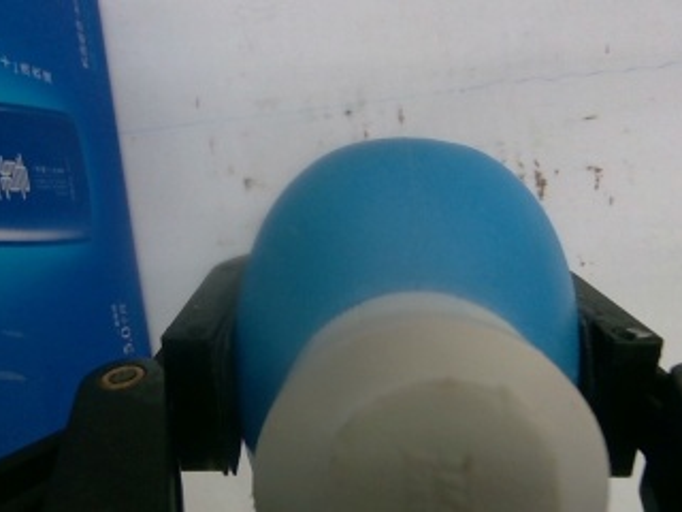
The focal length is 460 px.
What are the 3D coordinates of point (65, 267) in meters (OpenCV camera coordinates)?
(-0.138, 0.006, 0.230)

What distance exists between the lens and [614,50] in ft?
0.884

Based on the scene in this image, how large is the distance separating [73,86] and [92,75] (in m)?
0.023

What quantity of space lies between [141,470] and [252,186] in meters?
0.252

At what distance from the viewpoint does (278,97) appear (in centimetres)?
28.4

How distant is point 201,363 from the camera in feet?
0.241

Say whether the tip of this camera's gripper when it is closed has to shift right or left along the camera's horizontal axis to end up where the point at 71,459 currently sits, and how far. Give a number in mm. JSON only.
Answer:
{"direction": "left", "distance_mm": 41}

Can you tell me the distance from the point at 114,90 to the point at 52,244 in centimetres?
11.8

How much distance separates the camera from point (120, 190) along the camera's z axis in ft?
0.945

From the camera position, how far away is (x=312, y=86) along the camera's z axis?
0.926 feet

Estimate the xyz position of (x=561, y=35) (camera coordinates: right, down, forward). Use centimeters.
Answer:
(12.9, -12.9, 27.0)

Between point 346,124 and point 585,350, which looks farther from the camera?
point 346,124

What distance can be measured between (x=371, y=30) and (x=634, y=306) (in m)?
0.236

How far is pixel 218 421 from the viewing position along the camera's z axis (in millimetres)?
75

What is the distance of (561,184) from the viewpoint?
0.283 meters

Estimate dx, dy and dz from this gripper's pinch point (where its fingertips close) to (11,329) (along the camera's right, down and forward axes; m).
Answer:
(-0.149, 0.024, 0.080)

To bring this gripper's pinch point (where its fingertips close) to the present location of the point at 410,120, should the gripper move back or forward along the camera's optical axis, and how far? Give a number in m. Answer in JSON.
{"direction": "forward", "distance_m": 0.168}

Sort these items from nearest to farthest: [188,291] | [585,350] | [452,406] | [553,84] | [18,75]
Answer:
[452,406], [585,350], [18,75], [553,84], [188,291]

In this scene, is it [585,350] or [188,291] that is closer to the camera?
[585,350]

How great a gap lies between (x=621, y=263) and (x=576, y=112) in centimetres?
9.8

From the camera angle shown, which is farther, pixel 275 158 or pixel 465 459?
pixel 275 158

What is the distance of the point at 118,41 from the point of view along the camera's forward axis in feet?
0.932

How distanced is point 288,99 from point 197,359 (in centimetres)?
23.9

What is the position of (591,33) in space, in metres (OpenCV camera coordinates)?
(0.146, -0.130, 0.269)

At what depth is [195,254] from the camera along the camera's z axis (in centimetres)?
30.1

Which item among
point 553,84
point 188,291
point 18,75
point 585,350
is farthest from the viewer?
point 188,291

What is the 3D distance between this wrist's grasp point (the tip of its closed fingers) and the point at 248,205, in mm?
198
